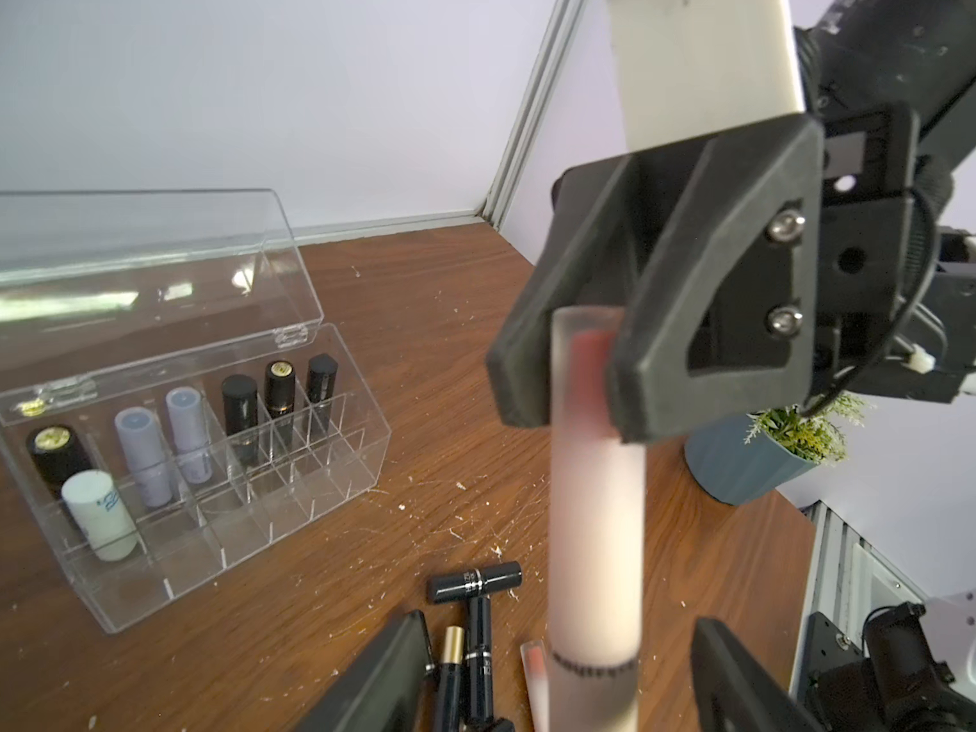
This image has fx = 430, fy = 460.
The horizontal offset in the image from the tool tip to the potted plant at pixel (749, 453) is 22.2 centimetres right.
Depth-wise, along the approach, the potted plant at pixel (749, 453) lies in front of the fingers by 33.6 centimetres.
